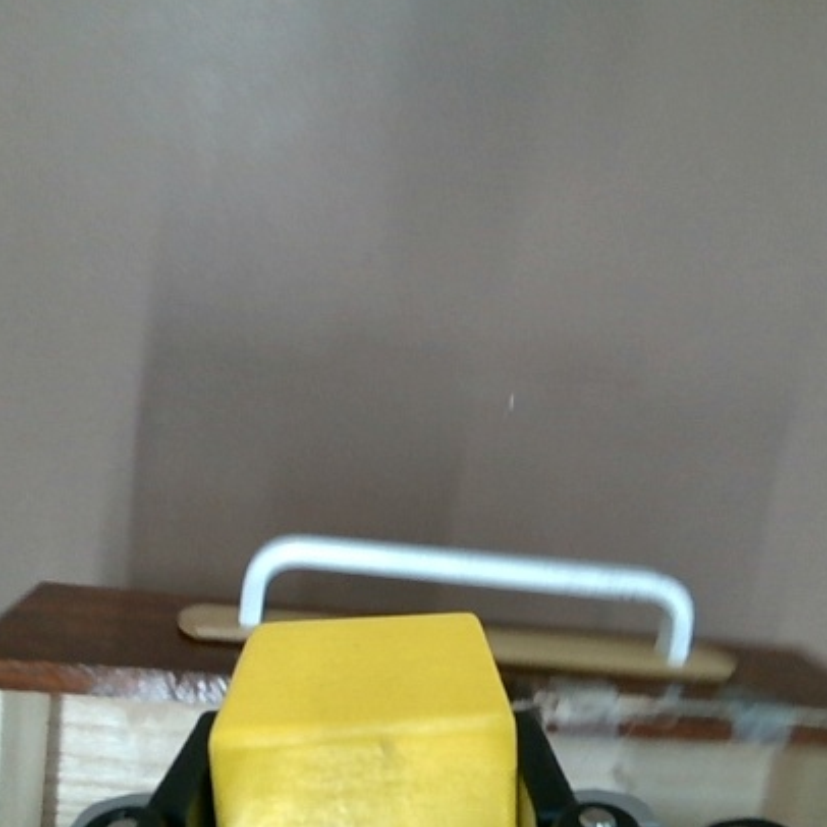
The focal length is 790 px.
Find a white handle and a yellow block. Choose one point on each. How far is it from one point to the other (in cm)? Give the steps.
White handle: pixel (469, 573), depth ≈ 27.6 cm
Yellow block: pixel (363, 783), depth ≈ 12.6 cm
Offset in the image plane ≈ 2.9 cm
Depth offset = 27.6 - 12.6 = 15.0 cm
Total distance = sqrt(offset in the image plane^2 + depth offset^2) = sqrt(2.9^2 + 15.0^2) = 15.3 cm
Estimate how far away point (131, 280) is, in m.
0.38
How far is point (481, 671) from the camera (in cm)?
14.6
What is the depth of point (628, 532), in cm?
44.1
